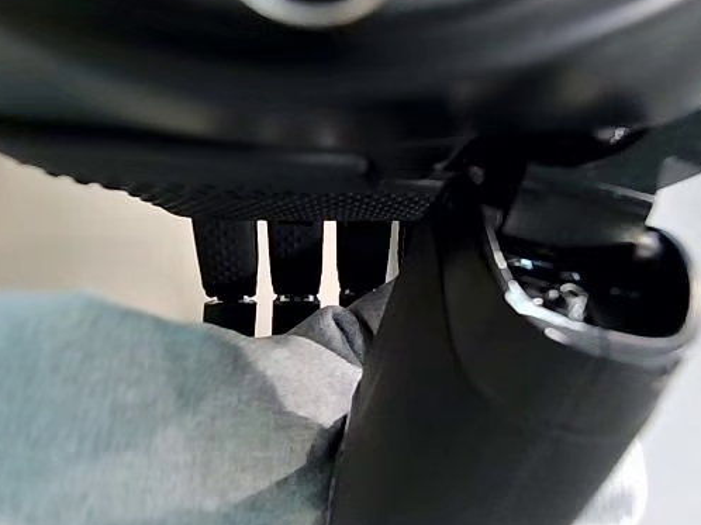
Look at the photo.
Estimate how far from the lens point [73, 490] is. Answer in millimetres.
About 96 mm.
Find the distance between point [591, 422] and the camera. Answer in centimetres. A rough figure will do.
About 7 cm.
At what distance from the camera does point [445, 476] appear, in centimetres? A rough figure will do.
About 8 cm.
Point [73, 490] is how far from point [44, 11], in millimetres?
About 97 mm.
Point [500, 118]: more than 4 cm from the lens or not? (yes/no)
Yes.
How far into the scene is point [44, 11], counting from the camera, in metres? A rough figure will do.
About 0.05 m.
